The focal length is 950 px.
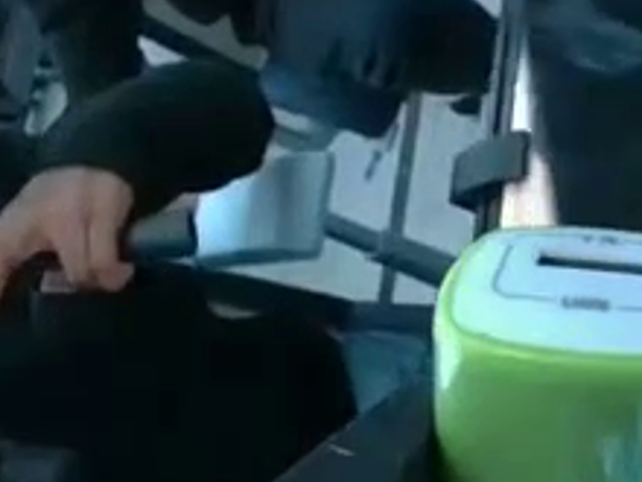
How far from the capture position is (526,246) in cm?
9.6

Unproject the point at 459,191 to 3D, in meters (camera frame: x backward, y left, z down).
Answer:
(-0.488, -0.072, -0.025)

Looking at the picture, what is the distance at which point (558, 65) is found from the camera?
126 millimetres

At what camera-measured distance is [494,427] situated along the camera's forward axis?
0.085m

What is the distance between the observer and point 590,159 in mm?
124

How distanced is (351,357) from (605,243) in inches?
34.45

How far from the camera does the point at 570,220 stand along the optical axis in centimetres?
12.3

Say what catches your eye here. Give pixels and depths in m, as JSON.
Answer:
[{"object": "charger block", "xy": [579, 433], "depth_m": 0.082}]

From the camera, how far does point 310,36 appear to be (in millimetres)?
1370

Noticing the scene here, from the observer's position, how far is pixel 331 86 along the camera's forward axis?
1380 mm

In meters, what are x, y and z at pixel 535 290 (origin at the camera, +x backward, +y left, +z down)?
(-0.088, -0.020, 0.005)

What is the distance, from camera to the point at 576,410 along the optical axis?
8.1 cm
